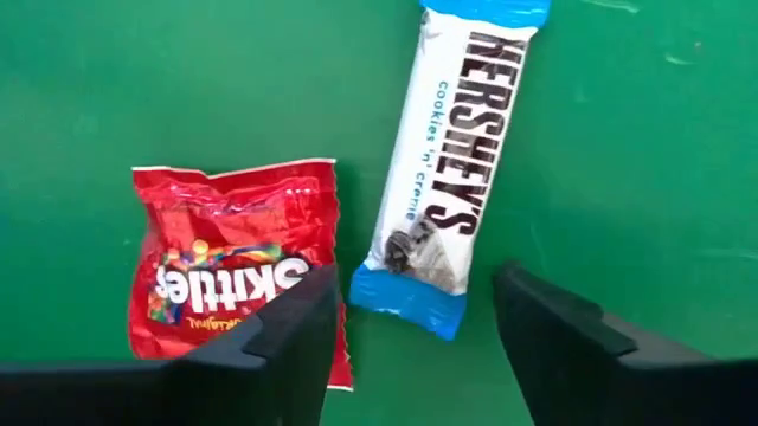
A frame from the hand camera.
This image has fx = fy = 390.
The red packet is located 6 cm from the end effector's fingertips.
Measured in the wrist cam image, the white-and-blue bar's vertical distance from the end effector's aim line is 3 cm up.
